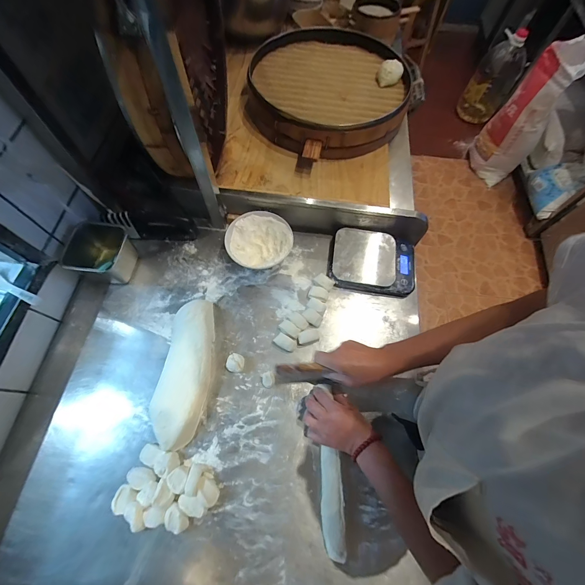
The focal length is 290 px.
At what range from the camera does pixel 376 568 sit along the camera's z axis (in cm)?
46.5

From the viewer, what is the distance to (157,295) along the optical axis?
0.636m

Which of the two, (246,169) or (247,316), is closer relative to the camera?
(247,316)

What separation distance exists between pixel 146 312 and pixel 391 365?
0.510 metres

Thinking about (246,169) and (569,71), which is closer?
(246,169)

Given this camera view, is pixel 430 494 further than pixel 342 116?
No

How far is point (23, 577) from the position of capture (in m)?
0.446

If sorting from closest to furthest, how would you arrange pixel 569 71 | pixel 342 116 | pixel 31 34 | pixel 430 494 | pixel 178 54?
pixel 430 494
pixel 178 54
pixel 31 34
pixel 342 116
pixel 569 71

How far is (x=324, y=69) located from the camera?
88.2cm

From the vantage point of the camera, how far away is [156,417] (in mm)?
519

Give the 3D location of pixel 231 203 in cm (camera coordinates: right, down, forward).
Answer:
(-14.3, -20.8, 66.6)

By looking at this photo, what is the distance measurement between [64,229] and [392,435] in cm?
78.5

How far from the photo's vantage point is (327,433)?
1.630ft

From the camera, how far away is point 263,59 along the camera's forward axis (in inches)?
34.96

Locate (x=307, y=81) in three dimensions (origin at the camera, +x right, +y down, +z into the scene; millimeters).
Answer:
(43, -620, 840)

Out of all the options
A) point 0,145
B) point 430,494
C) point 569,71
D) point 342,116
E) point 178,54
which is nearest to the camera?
point 430,494

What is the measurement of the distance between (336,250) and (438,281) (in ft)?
3.346

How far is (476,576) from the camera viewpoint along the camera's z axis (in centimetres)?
22.3

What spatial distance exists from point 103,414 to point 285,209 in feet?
1.840

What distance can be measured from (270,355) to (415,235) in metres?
0.442

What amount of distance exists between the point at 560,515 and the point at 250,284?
0.564 m

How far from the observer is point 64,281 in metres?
0.607

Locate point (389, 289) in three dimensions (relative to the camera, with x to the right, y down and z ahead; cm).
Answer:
(21.8, -0.7, 64.2)
